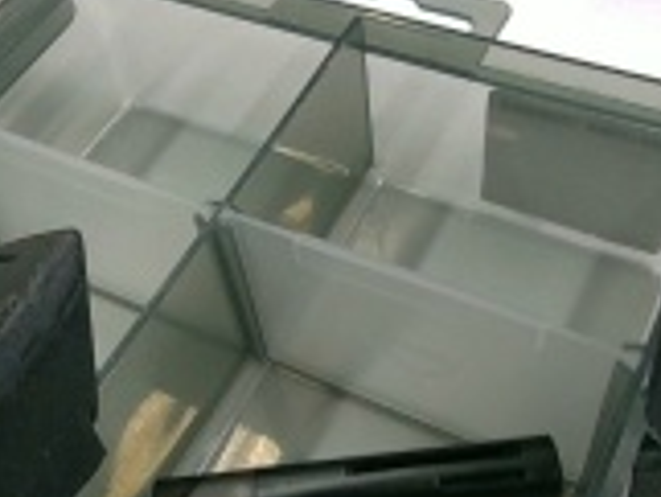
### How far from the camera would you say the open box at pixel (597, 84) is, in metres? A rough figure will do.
About 0.15 m from the camera.

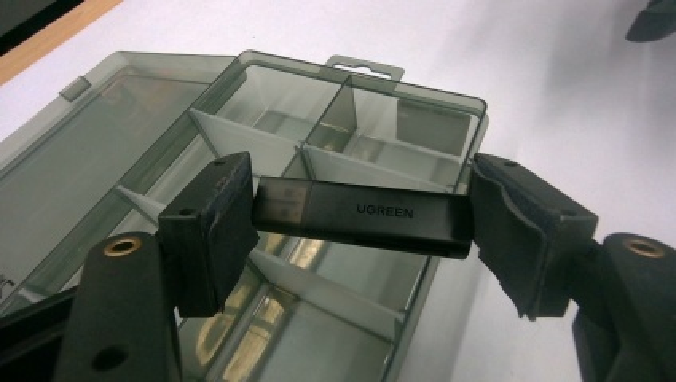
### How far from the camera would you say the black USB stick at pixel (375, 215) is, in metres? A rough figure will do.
About 0.09 m from the camera.

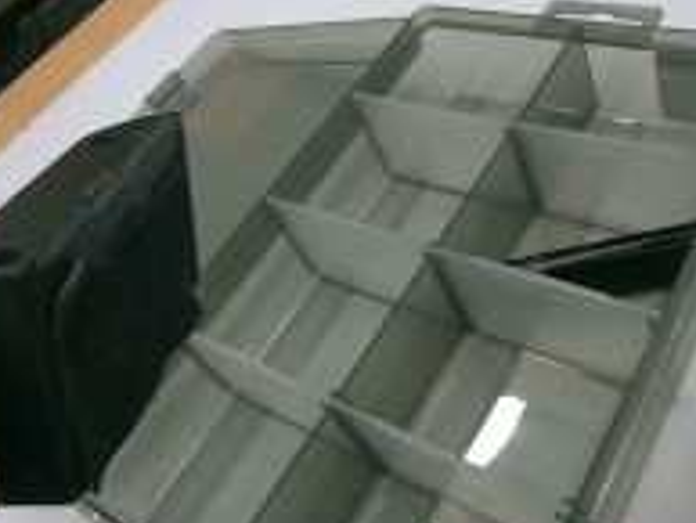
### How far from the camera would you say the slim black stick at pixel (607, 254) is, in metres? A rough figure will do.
About 0.22 m from the camera.

